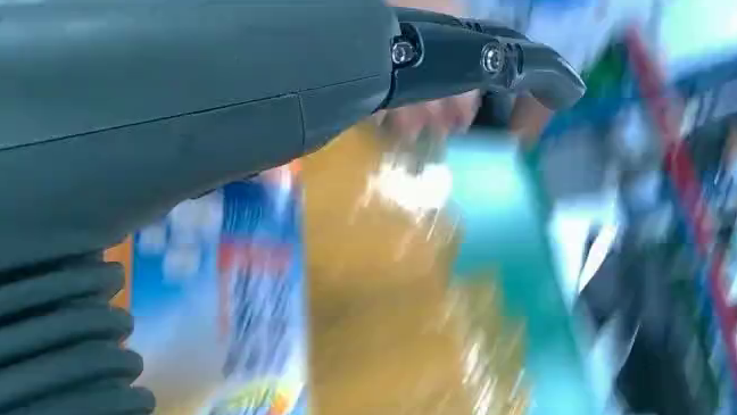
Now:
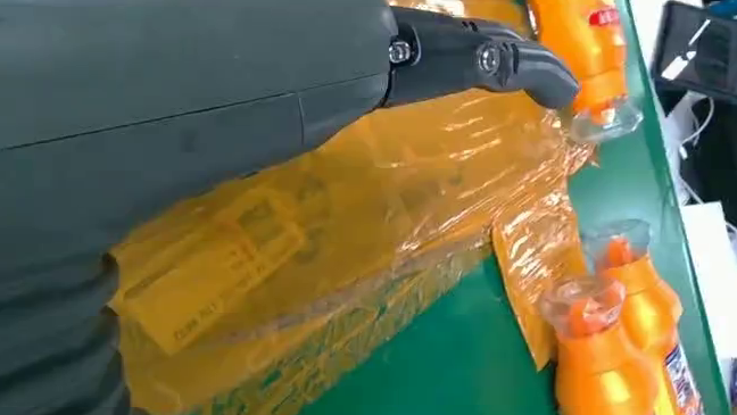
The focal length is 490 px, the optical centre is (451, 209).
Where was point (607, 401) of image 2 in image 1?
out of view
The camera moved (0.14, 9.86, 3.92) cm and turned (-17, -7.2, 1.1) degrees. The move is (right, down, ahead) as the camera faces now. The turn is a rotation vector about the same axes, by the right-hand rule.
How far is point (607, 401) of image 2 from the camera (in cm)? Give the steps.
Same point in image 1: out of view, so can't triangulate
Estimated depth ~ 33.0 cm
